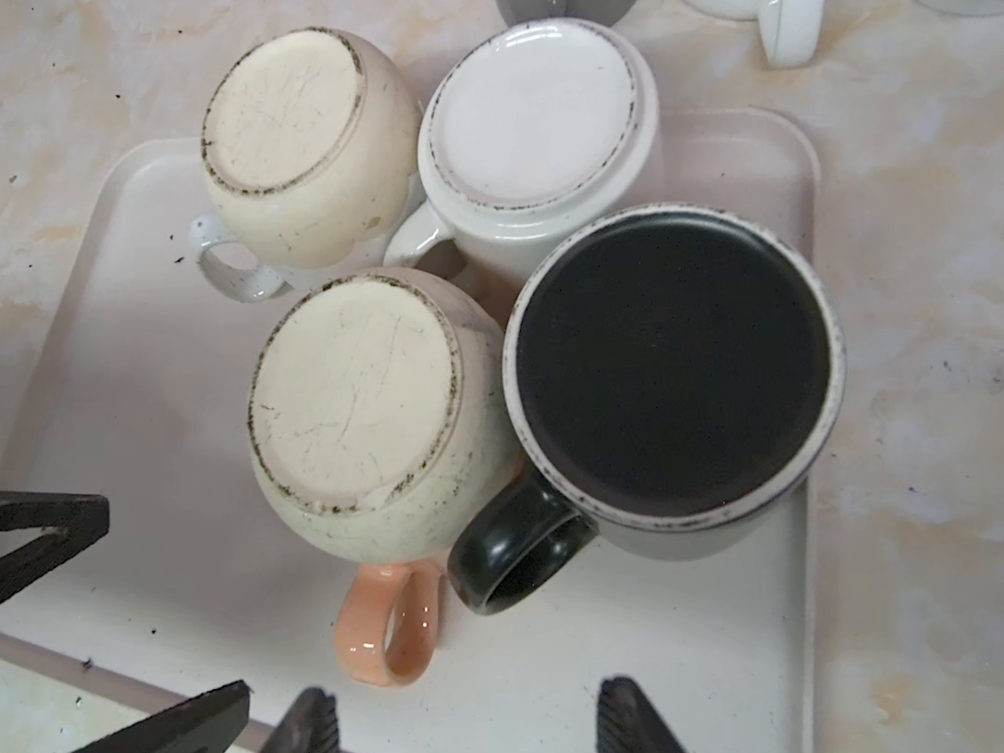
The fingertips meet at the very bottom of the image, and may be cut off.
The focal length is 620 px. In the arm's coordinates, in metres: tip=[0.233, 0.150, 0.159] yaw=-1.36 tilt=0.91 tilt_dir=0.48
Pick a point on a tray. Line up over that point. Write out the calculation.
Tray: at (695, 603)
Spot straight below the gripper: (589, 671)
Offset right in the picture: about 0.039 m
Offset up in the picture: about 0.020 m
Picture right, in the arm's axes = (cos(yaw), sin(yaw)) = (cos(-1.36), sin(-1.36)) = (0.209, -0.978)
Picture up, in the arm's axes = (-sin(yaw), cos(yaw)) = (0.978, 0.209)
Move = offset right * picture right + offset up * picture up = 0.039 * (0.209, -0.978) + 0.020 * (0.978, 0.209) = (0.028, -0.034) m
Goal = tip + move = (0.233, 0.150) + (0.028, -0.034) = (0.261, 0.116) m
Distance to move = sqrt(0.028^2 + (-0.034)^2) = 0.044 m
Lined up already (within 0.02 m)? 0.044 >= 0.02, so no
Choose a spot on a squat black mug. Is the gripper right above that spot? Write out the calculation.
Squat black mug: at (667, 363)
Spot straight below the gripper: (589, 671)
Offset right in the picture: about 0.038 m
Offset up in the picture: about 0.068 m
Picture right, in the arm's axes = (cos(yaw), sin(yaw)) = (cos(-1.36), sin(-1.36)) = (0.209, -0.978)
Picture up, in the arm's axes = (-sin(yaw), cos(yaw)) = (0.978, 0.209)
Move = offset right * picture right + offset up * picture up = 0.038 * (0.209, -0.978) + 0.068 * (0.978, 0.209) = (0.074, -0.023) m
Goal = tip + move = (0.233, 0.150) + (0.074, -0.023) = (0.307, 0.127) m
Distance to move = sqrt(0.074^2 + (-0.023)^2) = 0.077 m
Lined up (within 0.02 m)? 0.077 >= 0.02, so no
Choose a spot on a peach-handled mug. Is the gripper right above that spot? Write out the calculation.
Peach-handled mug: at (371, 409)
Spot straight below the gripper: (589, 671)
Offset right in the picture: about -0.043 m
Offset up in the picture: about 0.066 m
Picture right, in the arm's axes = (cos(yaw), sin(yaw)) = (cos(-1.36), sin(-1.36)) = (0.209, -0.978)
Picture up, in the arm's axes = (-sin(yaw), cos(yaw)) = (0.978, 0.209)
Move = offset right * picture right + offset up * picture up = -0.043 * (0.209, -0.978) + 0.066 * (0.978, 0.209) = (0.056, 0.056) m
Goal = tip + move = (0.233, 0.150) + (0.056, 0.056) = (0.289, 0.206) m
Distance to move = sqrt(0.056^2 + 0.056^2) = 0.079 m
Lined up (within 0.02 m)? 0.079 >= 0.02, so no
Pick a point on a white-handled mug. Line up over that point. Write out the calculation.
White-handled mug: at (292, 141)
Spot straight below the gripper: (589, 671)
Offset right in the picture: about -0.077 m
Offset up in the picture: about 0.162 m
Picture right, in the arm's axes = (cos(yaw), sin(yaw)) = (cos(-1.36), sin(-1.36)) = (0.209, -0.978)
Picture up, in the arm's axes = (-sin(yaw), cos(yaw)) = (0.978, 0.209)
Move = offset right * picture right + offset up * picture up = -0.077 * (0.209, -0.978) + 0.162 * (0.978, 0.209) = (0.142, 0.109) m
Goal = tip + move = (0.233, 0.150) + (0.142, 0.109) = (0.375, 0.259) m
Distance to move = sqrt(0.142^2 + 0.109^2) = 0.179 m
Lined up already (within 0.02 m)? 0.179 >= 0.02, so no
